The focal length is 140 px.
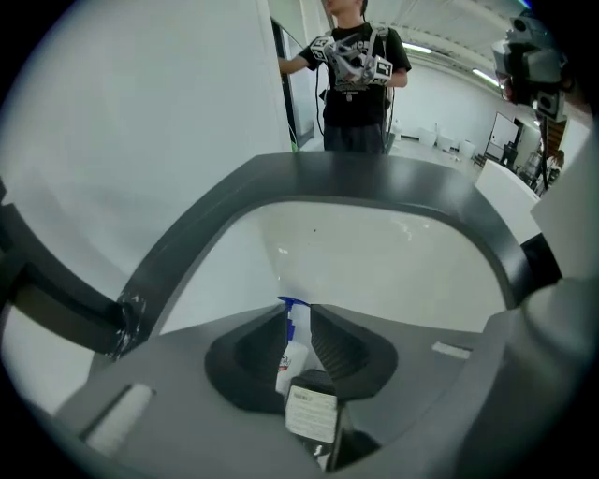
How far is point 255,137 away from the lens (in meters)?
0.32

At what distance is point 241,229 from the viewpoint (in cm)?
16.1

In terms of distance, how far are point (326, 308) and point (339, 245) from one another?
3.61 inches

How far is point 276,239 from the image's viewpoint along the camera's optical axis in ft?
0.64

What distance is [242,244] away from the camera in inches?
6.37

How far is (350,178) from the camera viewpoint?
0.19m

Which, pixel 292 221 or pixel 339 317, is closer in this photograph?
pixel 339 317

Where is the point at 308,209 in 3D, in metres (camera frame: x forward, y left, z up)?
(0.171, -0.010, 0.036)

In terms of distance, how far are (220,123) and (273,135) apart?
0.762ft

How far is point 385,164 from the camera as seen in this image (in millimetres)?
218

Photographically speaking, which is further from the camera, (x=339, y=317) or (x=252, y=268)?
(x=252, y=268)

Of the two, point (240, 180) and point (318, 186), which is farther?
point (240, 180)

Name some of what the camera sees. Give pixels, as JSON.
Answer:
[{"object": "small white bottle", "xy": [291, 354]}]

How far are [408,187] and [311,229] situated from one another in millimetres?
149

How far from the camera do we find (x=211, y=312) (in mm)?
120

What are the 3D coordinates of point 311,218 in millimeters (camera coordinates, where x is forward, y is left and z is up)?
(173, -13, 24)

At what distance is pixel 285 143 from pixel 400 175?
469 millimetres

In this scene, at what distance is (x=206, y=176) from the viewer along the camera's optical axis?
217mm
